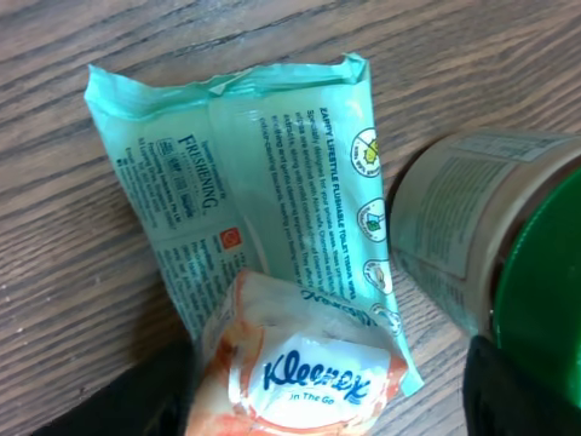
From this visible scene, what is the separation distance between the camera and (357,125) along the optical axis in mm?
101

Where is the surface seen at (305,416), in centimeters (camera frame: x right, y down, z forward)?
(0.4, 4.9, 9.6)

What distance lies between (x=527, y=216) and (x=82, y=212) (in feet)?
0.402

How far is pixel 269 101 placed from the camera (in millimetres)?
99

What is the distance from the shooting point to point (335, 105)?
0.100 m

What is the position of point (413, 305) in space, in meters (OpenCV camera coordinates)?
(0.050, 0.035, 0.155)

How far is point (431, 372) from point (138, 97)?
6.02 inches

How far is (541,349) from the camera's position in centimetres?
7.1

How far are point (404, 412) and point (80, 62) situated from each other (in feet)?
0.585

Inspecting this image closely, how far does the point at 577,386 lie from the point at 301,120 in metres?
0.080

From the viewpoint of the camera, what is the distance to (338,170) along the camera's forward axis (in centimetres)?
10.4

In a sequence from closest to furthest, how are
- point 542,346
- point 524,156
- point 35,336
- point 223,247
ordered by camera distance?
point 542,346 < point 524,156 < point 223,247 < point 35,336

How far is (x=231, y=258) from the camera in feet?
0.371

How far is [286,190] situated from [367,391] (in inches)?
2.22

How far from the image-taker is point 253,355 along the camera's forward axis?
93 mm

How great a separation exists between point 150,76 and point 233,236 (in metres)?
0.053

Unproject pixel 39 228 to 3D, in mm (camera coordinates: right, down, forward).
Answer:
(-75, 3, 125)

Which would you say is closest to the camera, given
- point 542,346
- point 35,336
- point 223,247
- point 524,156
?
point 542,346

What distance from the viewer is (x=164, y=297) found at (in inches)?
5.39

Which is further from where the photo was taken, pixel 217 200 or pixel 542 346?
pixel 217 200

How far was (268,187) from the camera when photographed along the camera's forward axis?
0.105 meters

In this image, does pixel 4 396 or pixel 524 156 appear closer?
pixel 524 156

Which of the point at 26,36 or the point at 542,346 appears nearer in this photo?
the point at 542,346
